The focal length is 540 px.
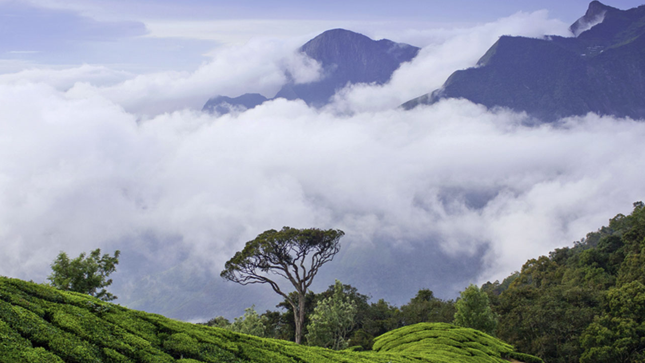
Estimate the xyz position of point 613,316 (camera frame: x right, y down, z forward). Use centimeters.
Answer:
(3474, 1624, 6628)

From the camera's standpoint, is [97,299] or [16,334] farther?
[97,299]

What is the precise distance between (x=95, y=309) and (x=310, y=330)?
46.9 metres

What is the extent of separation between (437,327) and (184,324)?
34301mm

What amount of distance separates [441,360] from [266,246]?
3007cm

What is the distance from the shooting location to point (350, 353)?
32567 mm

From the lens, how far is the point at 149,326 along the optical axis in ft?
80.2

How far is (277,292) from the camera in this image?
65.1 m

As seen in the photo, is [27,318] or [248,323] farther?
[248,323]

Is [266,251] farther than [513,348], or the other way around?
[266,251]

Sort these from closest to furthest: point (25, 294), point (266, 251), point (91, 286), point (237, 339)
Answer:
point (25, 294)
point (237, 339)
point (91, 286)
point (266, 251)

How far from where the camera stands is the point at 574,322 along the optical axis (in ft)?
229

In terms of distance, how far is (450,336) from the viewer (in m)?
50.2

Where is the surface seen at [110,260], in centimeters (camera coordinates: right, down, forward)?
(-1967, 738, 4912)

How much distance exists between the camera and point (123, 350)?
21460mm

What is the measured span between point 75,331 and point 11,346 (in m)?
3.04

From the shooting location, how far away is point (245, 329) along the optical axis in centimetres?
6557

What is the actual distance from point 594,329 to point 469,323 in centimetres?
1385

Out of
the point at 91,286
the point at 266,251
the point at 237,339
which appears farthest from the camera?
the point at 266,251

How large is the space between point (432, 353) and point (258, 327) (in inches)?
1219

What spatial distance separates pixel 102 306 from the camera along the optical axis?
24.8m

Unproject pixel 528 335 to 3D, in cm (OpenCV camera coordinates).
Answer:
(2749, 2062, 7349)

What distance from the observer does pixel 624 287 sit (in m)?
68.0
